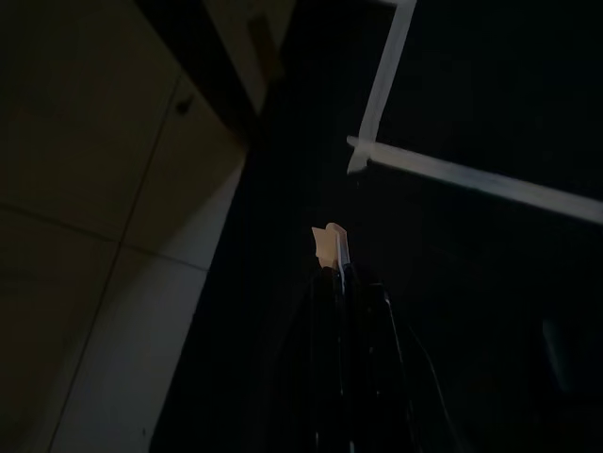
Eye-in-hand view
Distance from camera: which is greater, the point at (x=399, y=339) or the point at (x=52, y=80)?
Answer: The point at (x=52, y=80)
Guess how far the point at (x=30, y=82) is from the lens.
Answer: 82 cm
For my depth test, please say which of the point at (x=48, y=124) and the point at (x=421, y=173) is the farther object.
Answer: The point at (x=48, y=124)
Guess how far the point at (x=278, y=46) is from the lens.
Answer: 74 cm
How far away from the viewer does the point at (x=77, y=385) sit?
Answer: 72 cm
